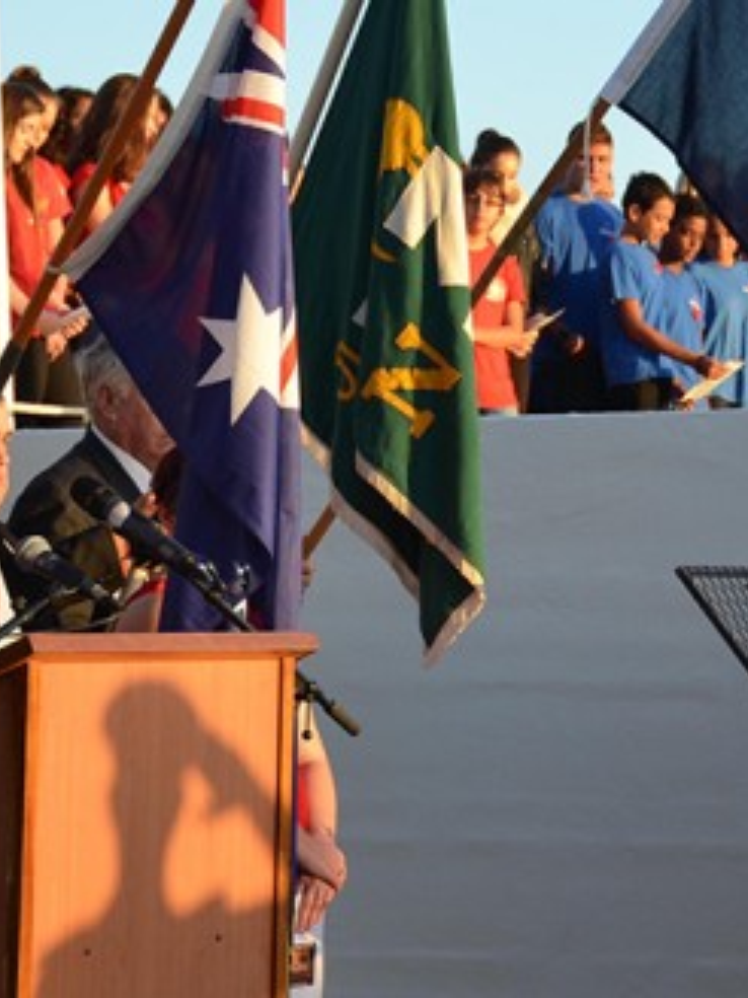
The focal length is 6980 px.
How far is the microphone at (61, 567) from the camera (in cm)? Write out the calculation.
Edge pixels: (10, 540), (116, 598)
Actual size across the line of sight ≈ 19.3 cm
Size in pixels = √((116 − 10)² + (598 − 540)²) = 121 px
Depth = focal length × actual size ÷ size in pixels = 6980 × 19.3 ÷ 121 = 1113.3 cm
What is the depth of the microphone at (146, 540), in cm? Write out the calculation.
Edge pixels: (76, 481), (215, 588)
Actual size across the line of sight ≈ 28.8 cm
Size in pixels = √((215 − 76)² + (588 − 481)²) = 175 px
Depth = focal length × actual size ÷ size in pixels = 6980 × 28.8 ÷ 175 = 1148.7 cm
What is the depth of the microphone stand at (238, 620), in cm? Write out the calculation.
Edge pixels: (168, 562), (362, 728)
Actual size across the line of sight ≈ 42.0 cm
Size in pixels = √((362 − 168)² + (728 − 562)²) = 255 px
Depth = focal length × actual size ÷ size in pixels = 6980 × 42.0 ÷ 255 = 1149.6 cm
